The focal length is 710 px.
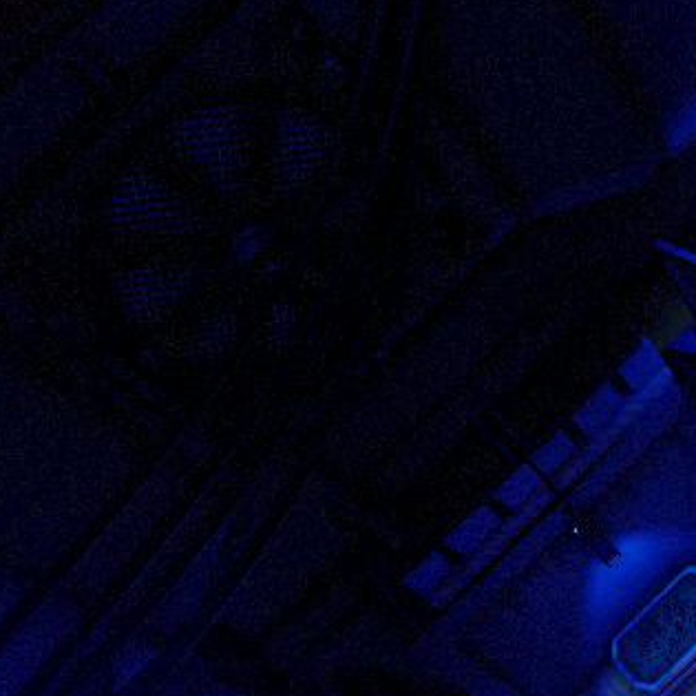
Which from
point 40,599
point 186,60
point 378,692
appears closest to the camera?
point 40,599

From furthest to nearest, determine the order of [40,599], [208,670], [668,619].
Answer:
1. [668,619]
2. [208,670]
3. [40,599]

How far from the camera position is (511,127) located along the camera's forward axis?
8.75 metres

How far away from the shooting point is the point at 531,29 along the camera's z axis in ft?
24.9

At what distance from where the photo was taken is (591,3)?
7158mm

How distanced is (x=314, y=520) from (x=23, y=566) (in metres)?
5.12

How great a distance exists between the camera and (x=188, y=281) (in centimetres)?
810

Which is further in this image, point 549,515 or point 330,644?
point 330,644

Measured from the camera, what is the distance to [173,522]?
5.69 metres

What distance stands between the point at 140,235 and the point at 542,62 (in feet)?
16.4

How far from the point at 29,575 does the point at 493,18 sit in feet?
26.3

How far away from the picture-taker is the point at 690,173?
11855 mm

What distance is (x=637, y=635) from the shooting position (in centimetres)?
1273

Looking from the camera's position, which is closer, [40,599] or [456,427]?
[40,599]

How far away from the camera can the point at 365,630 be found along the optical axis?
12.7 meters

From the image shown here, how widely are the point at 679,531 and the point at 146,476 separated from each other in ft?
33.6

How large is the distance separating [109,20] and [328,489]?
7.82 meters

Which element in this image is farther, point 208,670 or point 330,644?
point 330,644

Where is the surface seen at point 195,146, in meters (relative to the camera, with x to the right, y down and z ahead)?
(-1.65, -2.21, 7.47)

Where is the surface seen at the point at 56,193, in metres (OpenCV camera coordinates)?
(-2.82, -1.53, 6.77)

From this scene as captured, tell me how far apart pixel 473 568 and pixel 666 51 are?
25.2 ft

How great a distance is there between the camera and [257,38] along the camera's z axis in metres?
6.72

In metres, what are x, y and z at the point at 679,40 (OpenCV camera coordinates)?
(3.86, -3.60, 7.80)
